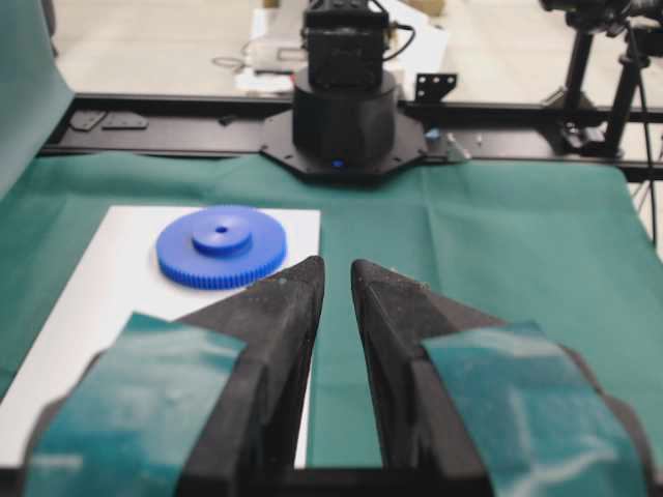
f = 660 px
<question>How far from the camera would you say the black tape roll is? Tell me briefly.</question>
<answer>This image doesn't seem to have a black tape roll in it.</answer>
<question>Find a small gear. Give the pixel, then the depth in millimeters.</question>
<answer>222,244, 572 millimetres</answer>
